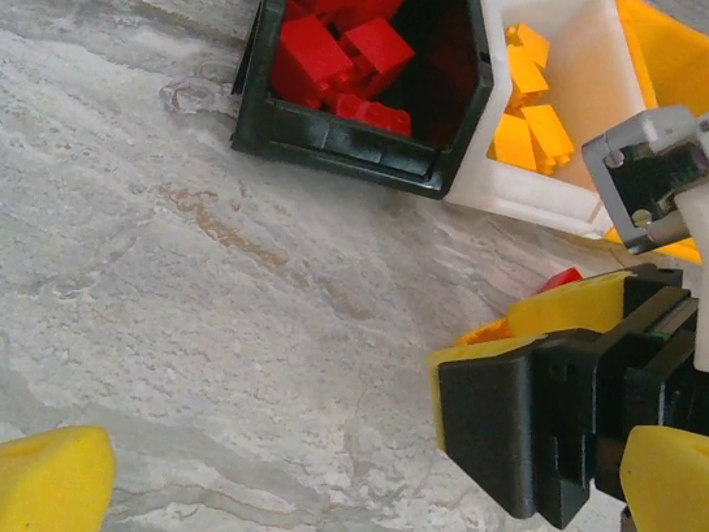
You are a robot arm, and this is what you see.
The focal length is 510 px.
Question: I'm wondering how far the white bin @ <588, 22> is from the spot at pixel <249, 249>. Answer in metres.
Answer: Around 0.292 metres

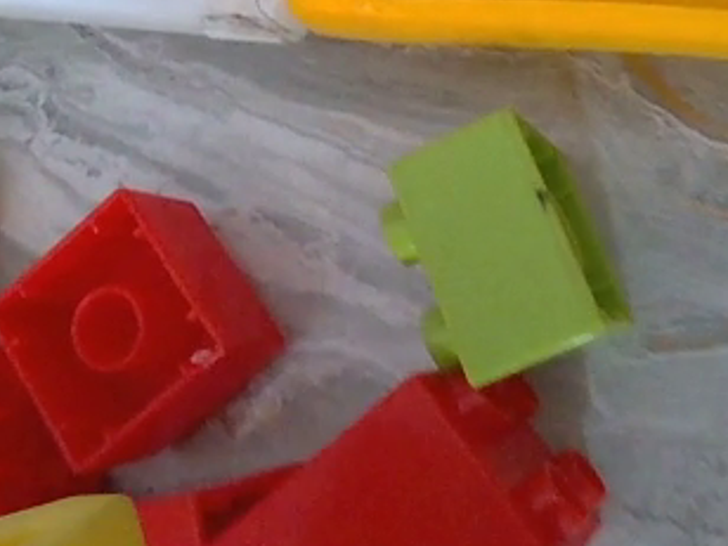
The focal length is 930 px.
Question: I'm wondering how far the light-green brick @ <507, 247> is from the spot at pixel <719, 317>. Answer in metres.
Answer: Around 0.042 metres

